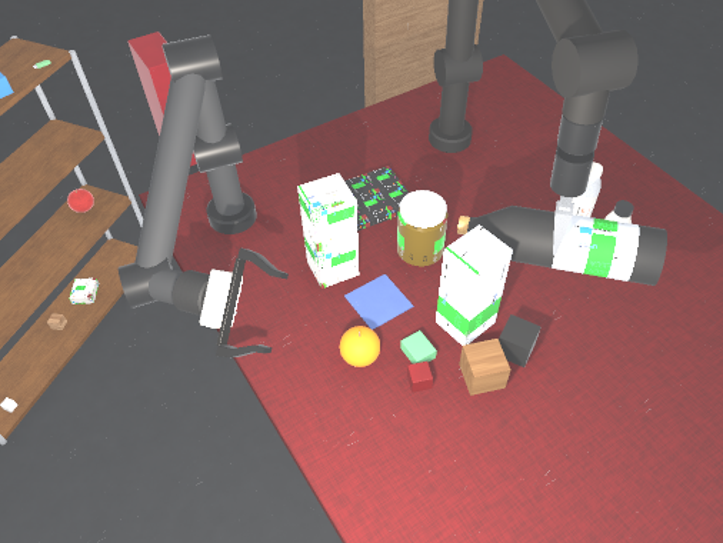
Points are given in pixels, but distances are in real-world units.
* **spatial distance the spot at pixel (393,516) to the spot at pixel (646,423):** 411 millimeters
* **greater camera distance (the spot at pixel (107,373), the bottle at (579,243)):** the spot at pixel (107,373)
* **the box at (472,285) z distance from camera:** 927 millimeters
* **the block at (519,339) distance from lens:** 994 millimeters
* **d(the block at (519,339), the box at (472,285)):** 140 millimeters
